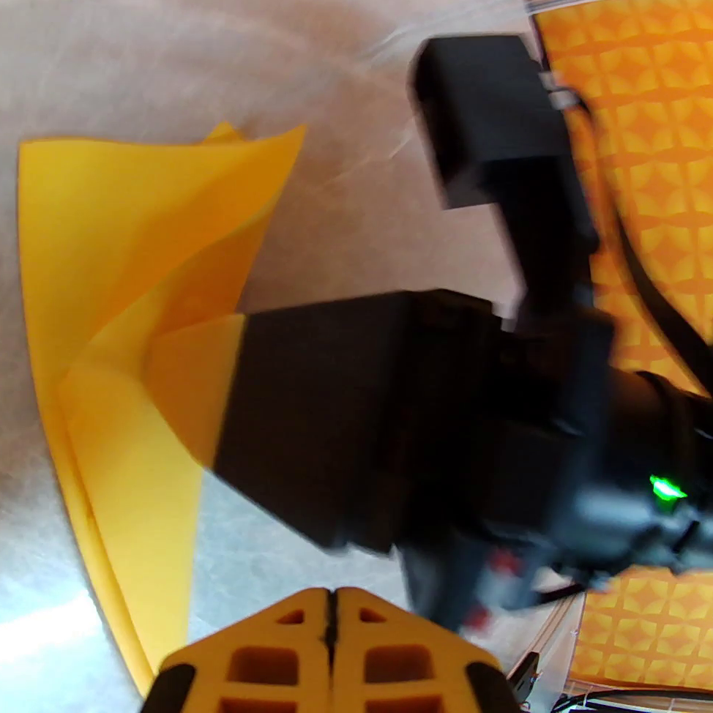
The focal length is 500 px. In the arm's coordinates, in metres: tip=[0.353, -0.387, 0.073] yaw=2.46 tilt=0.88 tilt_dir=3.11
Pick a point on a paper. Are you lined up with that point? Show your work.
Paper: at (106, 255)
Spot straight below the gripper: (149, 515)
Gap right in the picture ≈ -0.014 m
Gap up in the picture ≈ 0.073 m
Picture right, in the arm's axes = (cos(yaw), sin(yaw)) = (cos(2.46), sin(2.46)) = (-0.777, 0.630)
Picture up, in the arm's axes = (-sin(yaw), cos(yaw)) = (-0.630, -0.777)
Move = gap right × picture right + gap up × picture up = -0.014 × (-0.777, 0.630) + 0.073 × (-0.630, -0.777) = (-0.035, -0.066) m
New position = tip + move = (0.353, -0.387) + (-0.035, -0.066) = (0.318, -0.453) m
Length of the move = √((-0.035)² + (-0.066)²) = 0.075 m
Lined up (within 0.02 m)? 0.075 ≥ 0.02, so no
